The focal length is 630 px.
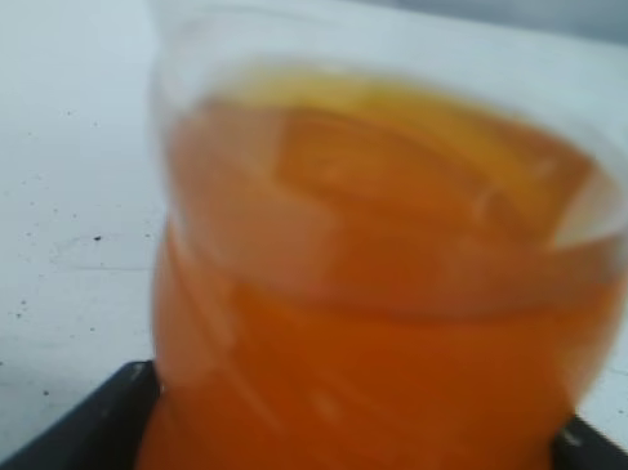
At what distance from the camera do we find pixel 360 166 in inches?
9.62

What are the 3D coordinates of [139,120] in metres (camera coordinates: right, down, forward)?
(-0.070, -0.046, 0.257)

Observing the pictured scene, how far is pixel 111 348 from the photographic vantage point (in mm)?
151

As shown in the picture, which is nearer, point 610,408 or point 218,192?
point 610,408

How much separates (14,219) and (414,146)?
156 millimetres

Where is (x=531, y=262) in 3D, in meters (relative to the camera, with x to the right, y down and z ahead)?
(0.072, 0.009, 0.212)

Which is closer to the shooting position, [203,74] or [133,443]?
[133,443]

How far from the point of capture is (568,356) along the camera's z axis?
0.578ft

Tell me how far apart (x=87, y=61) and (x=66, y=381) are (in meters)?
0.205

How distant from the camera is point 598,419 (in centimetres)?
16.2

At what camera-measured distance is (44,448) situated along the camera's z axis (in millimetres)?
82

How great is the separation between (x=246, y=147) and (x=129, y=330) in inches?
4.12

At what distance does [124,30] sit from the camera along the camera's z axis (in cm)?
34.7

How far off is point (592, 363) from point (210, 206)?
12.3 cm

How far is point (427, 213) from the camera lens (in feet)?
0.739

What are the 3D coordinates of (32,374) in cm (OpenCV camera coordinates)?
(-6.3, 3.1, 14.1)

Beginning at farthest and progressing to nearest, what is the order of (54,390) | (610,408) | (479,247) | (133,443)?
(479,247) > (610,408) > (54,390) > (133,443)

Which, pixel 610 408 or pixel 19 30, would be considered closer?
pixel 610 408

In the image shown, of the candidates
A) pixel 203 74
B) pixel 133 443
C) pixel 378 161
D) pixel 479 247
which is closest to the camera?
pixel 133 443

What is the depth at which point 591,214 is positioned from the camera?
9.85 inches

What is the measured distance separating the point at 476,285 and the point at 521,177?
0.088 m

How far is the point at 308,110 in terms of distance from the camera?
0.280 meters

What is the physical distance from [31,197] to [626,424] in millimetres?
182
